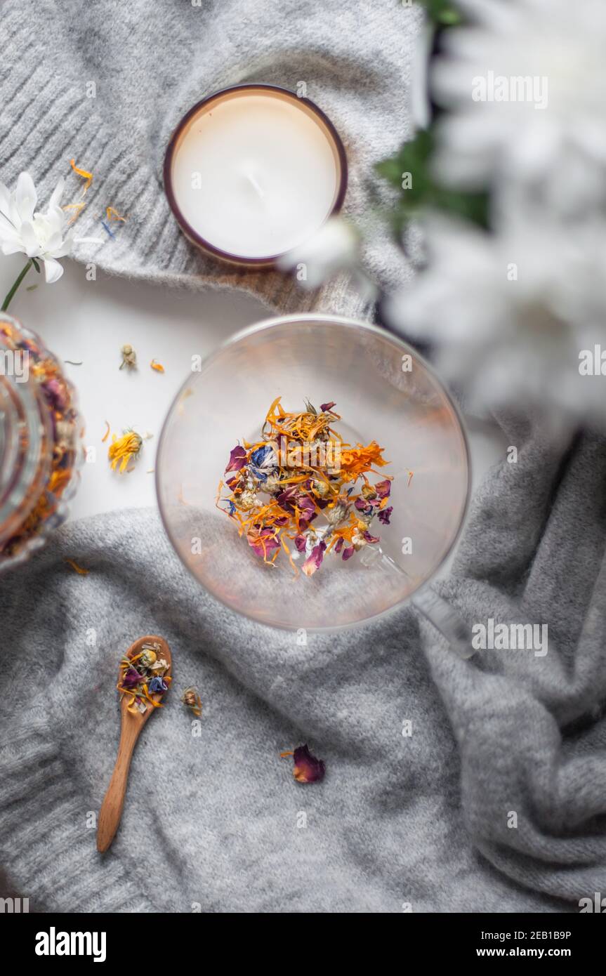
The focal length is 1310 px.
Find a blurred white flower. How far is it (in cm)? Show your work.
Pixel: (324, 254)
Endpoints: (283, 270), (356, 232)
Apparent size = √((356 − 283)² + (270 − 232)²) = 82 px
True size ≈ 3.0 cm
Depth = focal length × true size / apparent size = 1310 × 3.0 / 82 = 47.9 cm
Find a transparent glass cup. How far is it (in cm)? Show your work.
Pixel: (367, 415)
Endpoints: (282, 318), (352, 623)
Apparent size = √((352 − 282)² + (623 − 318)²) = 313 px
True size ≈ 11.5 cm
Depth = focal length × true size / apparent size = 1310 × 11.5 / 313 = 48.1 cm
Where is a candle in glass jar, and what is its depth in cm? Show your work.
Pixel: (254, 173)
Endpoints: (175, 215), (332, 128)
Apparent size = √((332 − 175)² + (215 − 128)²) = 179 px
True size ≈ 6.6 cm
Depth = focal length × true size / apparent size = 1310 × 6.6 / 179 = 48.3 cm
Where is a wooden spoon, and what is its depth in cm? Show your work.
Pixel: (126, 748)
Endpoints: (100, 850), (155, 637)
Apparent size = √((155 − 100)² + (850 − 637)²) = 220 px
True size ≈ 8.2 cm
Depth = focal length × true size / apparent size = 1310 × 8.2 / 220 = 48.8 cm
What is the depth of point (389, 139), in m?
0.482
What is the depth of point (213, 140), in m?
0.478
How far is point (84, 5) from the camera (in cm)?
48.8
